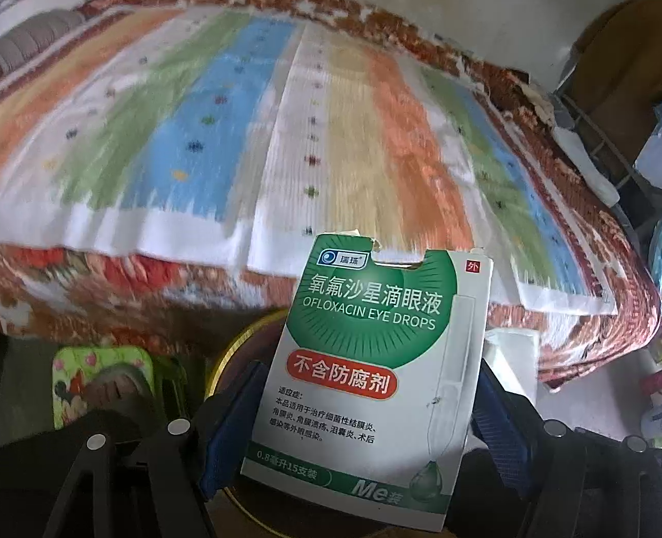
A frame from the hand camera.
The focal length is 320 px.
Which of these is closer to the viewer: the point at (156,314) or the point at (381,356)?
A: the point at (156,314)
B: the point at (381,356)
Answer: B
I'd like to know the distance between the point at (499,228) and the point at (174,222).
A: 44.2 cm
B: 66.4 cm
Answer: A
Which object, the point at (240,530) or the point at (499,228), has more distance to the camera?
A: the point at (499,228)
B: the point at (240,530)
Answer: A
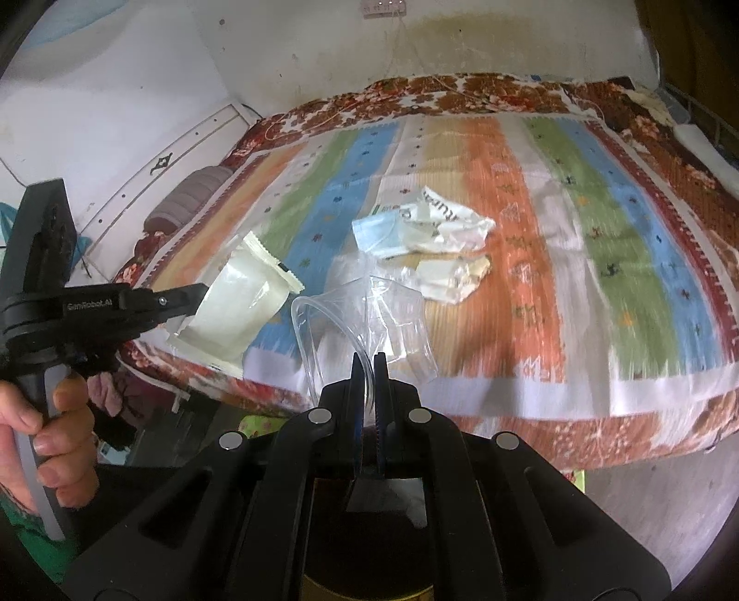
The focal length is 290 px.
Which of these is closer to the viewer: the point at (471,170) or the point at (234,455)?
A: the point at (471,170)
B: the point at (234,455)
Answer: B
I'd like to know the distance between the point at (234,455) and the point at (546,169).
A: 18.2 cm
B: 34.0 cm
C: 9.8 cm
D: 63.2 cm
Answer: D
Which object, the point at (546,169) or the point at (207,261), has more distance to the camera?
A: the point at (207,261)
B: the point at (546,169)
Answer: A
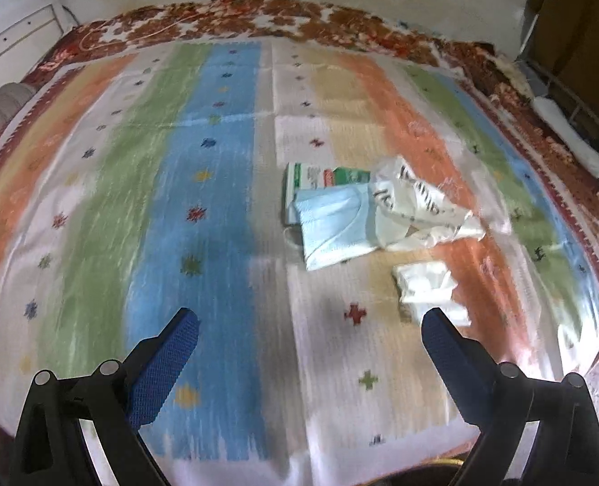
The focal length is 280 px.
Which of these is closer to the viewer: the point at (198,199) or the point at (512,233)?
A: the point at (198,199)
B: the point at (512,233)
Answer: A
I'd like to know the distance between the point at (274,260) and the point at (512,233).
A: 20.7 cm
B: 35.4 cm
Answer: B
Which object, the point at (418,301) or the point at (307,429), has more distance to the camera?
A: the point at (307,429)
B: the point at (418,301)
Answer: B
